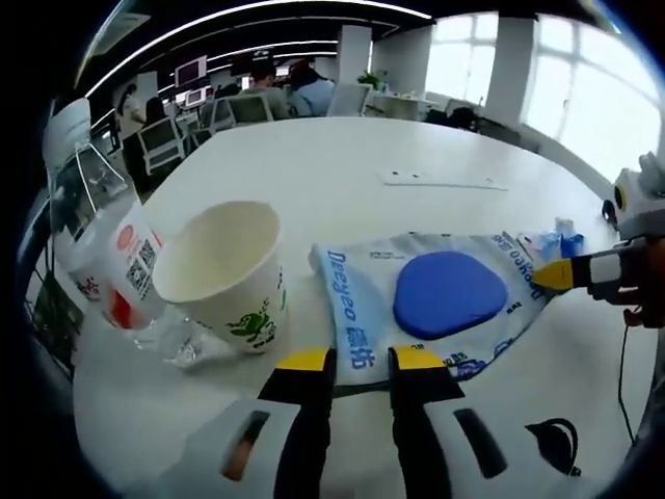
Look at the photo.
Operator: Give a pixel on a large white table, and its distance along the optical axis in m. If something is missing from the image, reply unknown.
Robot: (343, 166), 0.350 meters
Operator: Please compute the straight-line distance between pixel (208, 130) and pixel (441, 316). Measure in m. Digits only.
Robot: 2.641
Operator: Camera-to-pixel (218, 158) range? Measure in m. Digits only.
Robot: 0.398
